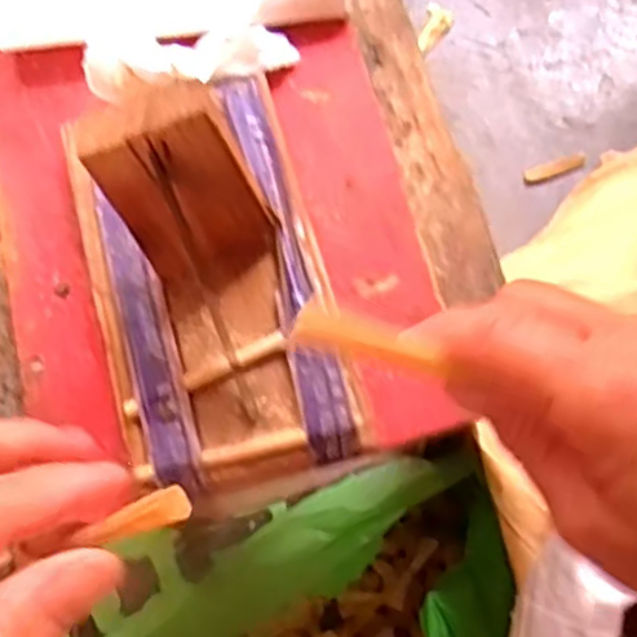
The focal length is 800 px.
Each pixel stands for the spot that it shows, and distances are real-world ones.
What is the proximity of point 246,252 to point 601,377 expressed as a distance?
15.4cm

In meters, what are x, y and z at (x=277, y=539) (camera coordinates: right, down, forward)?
(-0.025, 0.136, 0.495)

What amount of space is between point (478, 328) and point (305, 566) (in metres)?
0.31

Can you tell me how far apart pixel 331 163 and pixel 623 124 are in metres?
0.58

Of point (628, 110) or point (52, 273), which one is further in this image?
point (628, 110)

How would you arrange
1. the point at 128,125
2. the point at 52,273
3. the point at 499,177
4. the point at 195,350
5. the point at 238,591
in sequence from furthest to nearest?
the point at 499,177
the point at 238,591
the point at 52,273
the point at 195,350
the point at 128,125

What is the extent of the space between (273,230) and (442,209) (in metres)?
0.08

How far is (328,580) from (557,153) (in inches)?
20.18

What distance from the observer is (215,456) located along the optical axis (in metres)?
0.28

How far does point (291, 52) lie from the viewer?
0.35 metres

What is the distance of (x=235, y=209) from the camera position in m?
0.29

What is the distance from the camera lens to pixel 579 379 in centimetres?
20.6

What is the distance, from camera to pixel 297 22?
0.36 m

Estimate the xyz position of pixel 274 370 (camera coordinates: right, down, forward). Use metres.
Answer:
(-0.016, 0.019, 0.297)

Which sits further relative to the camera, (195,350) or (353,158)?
(353,158)

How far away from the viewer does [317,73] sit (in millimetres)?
356

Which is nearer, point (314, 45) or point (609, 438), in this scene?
point (609, 438)

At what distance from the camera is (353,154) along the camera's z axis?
342 millimetres

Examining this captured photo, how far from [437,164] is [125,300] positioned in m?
0.14

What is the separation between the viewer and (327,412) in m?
0.28

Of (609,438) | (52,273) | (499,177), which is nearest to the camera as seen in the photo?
(609,438)

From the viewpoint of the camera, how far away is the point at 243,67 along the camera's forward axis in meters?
0.34

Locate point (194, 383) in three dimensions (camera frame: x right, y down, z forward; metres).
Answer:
(-0.045, 0.023, 0.293)
